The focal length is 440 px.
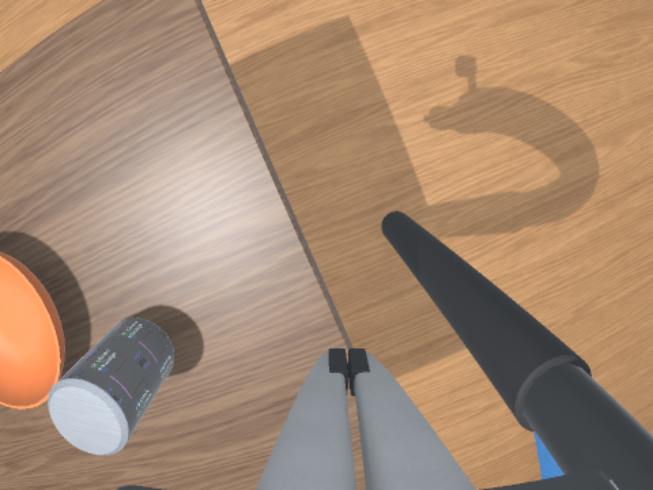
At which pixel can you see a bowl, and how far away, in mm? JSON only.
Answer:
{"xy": [0, 327], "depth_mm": 362}

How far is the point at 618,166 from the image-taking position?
1252 mm

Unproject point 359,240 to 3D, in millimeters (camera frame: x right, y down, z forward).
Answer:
(98, -14, 1288)

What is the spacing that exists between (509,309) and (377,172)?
81.2 cm

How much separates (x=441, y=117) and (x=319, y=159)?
38.1 cm

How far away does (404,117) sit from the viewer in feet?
3.978

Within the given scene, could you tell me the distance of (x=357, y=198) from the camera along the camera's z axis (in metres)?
1.261

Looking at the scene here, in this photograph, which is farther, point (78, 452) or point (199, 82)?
point (78, 452)

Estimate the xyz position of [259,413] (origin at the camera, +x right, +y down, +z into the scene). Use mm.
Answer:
(-63, 159, 389)

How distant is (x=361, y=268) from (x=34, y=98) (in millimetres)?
1074

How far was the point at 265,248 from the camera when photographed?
0.354m

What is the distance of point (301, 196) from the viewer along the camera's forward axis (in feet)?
4.122

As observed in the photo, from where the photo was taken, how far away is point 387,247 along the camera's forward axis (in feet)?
4.248

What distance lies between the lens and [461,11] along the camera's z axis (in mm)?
1142

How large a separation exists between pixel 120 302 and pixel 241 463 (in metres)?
0.202

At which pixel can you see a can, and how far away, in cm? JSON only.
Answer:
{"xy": [112, 387], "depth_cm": 26.1}

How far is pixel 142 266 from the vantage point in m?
0.355

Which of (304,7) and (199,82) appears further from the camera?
(304,7)

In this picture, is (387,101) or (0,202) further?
(387,101)
